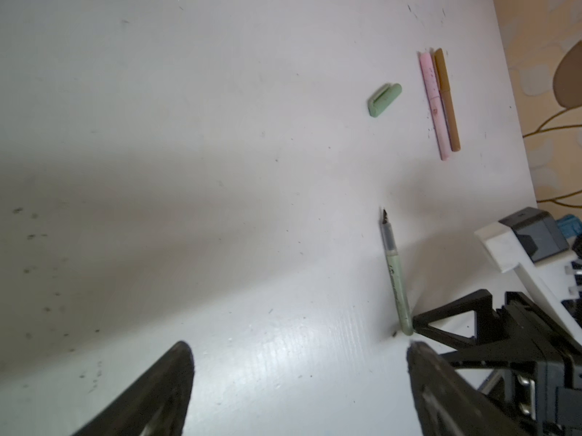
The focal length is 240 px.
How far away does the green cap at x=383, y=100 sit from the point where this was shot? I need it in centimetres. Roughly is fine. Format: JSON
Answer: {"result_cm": 26}
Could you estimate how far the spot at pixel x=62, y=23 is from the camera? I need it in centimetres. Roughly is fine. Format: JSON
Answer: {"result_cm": 15}
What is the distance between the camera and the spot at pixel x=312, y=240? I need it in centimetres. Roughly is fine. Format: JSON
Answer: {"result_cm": 21}
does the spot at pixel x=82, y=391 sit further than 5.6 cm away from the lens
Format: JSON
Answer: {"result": true}
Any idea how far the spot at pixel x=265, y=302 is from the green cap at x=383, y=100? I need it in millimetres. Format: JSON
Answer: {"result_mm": 232}
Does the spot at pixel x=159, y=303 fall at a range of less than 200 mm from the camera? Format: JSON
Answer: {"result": true}
